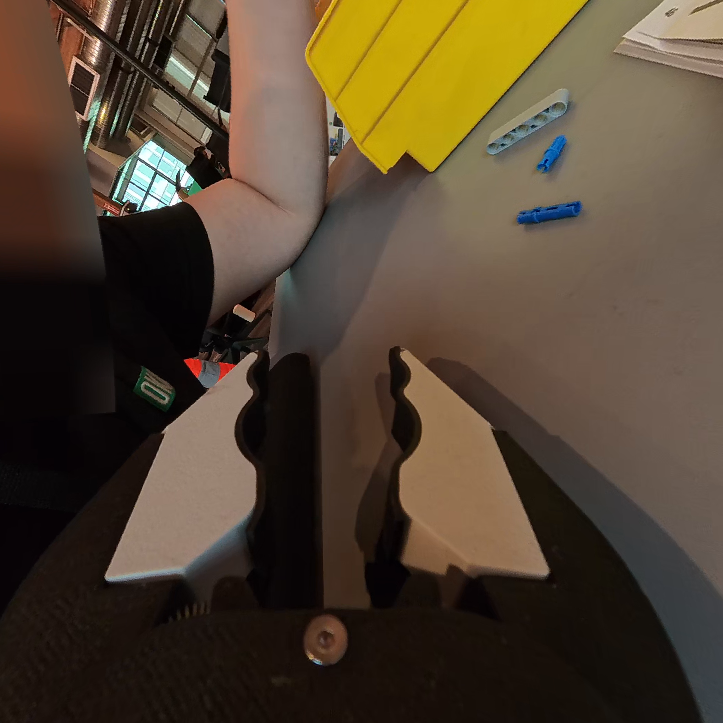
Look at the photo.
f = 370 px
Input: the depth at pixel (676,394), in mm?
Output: 99
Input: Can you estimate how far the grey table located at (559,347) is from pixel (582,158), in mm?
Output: 87
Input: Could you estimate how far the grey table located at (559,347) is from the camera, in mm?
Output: 130
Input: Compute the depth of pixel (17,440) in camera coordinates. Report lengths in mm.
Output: 166
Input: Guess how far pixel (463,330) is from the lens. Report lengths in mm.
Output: 168
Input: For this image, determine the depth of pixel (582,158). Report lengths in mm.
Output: 162
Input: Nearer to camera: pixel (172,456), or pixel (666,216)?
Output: pixel (172,456)
